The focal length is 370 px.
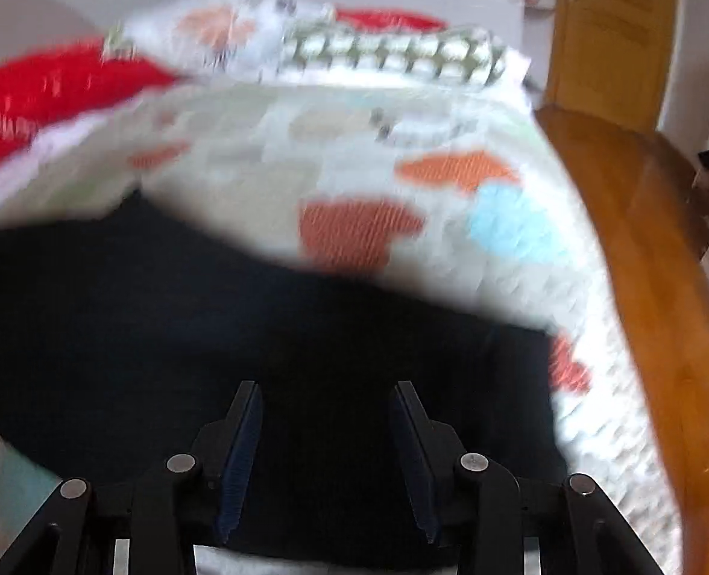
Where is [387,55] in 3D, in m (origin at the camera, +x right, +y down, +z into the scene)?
(0.068, -0.411, 0.566)

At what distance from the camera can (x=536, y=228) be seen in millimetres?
265

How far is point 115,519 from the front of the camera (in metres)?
0.055

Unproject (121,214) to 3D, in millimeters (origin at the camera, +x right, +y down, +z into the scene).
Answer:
(-183, -60, 250)

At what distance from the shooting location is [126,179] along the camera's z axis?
0.353 meters

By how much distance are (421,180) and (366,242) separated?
0.093 meters

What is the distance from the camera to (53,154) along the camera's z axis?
18.60 inches

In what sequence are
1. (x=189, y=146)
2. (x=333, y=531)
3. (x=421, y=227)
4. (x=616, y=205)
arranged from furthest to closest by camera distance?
(x=616, y=205) → (x=189, y=146) → (x=421, y=227) → (x=333, y=531)

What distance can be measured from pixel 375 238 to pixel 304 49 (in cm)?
54.4

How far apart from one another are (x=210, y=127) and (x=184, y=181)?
15.3 cm

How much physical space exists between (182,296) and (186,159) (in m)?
0.249

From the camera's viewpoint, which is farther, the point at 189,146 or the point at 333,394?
the point at 189,146

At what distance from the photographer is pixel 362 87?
535mm

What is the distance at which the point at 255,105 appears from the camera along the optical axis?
475 mm

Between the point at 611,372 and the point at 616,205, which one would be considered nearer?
the point at 611,372

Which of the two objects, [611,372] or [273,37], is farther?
[273,37]

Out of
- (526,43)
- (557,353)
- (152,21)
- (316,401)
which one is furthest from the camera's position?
(526,43)

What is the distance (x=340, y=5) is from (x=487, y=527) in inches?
90.60

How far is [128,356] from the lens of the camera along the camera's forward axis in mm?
173

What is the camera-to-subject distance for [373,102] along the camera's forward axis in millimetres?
464

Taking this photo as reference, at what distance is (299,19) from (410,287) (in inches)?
33.27

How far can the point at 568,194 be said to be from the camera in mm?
345

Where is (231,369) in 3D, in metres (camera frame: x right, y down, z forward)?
(-0.059, 0.040, 0.171)
